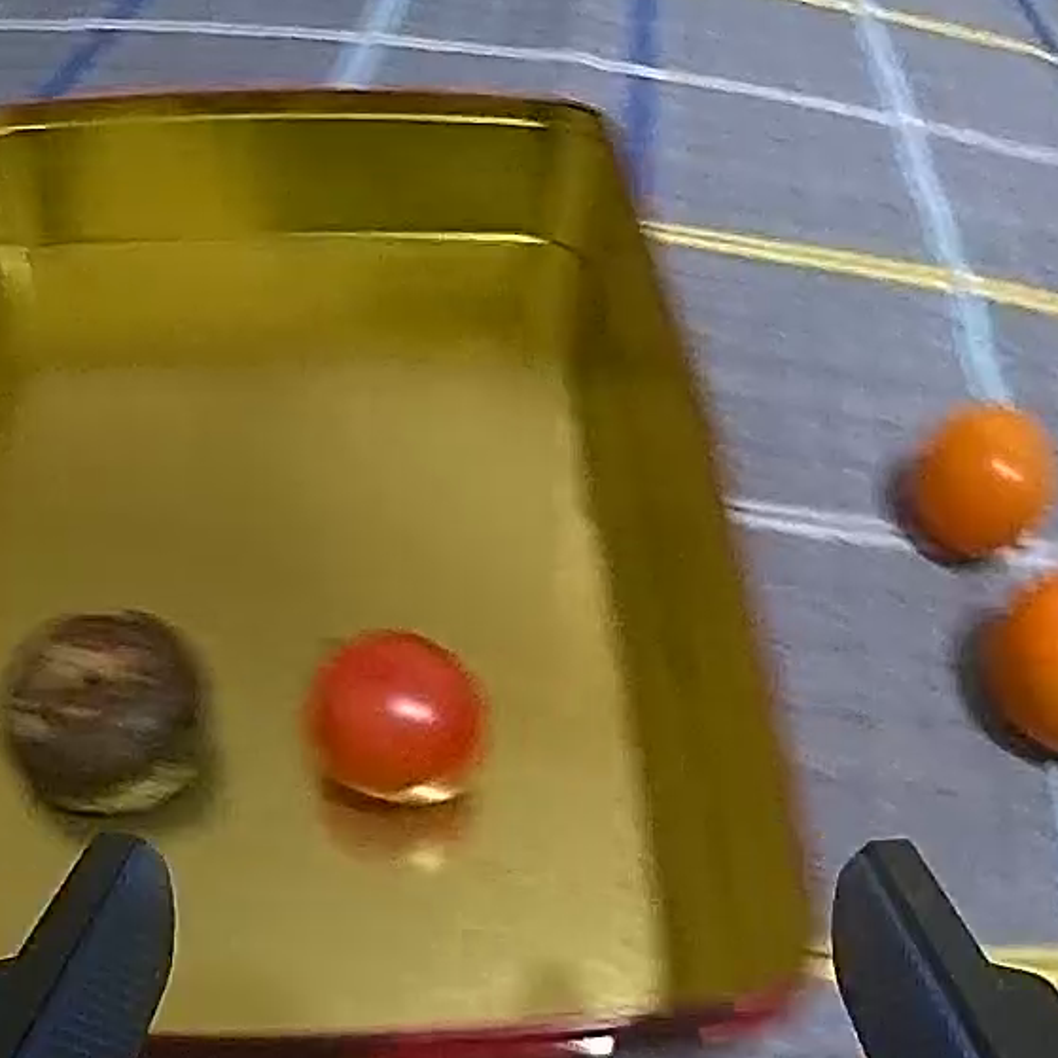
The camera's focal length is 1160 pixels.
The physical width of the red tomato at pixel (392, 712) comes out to 0.031 m.
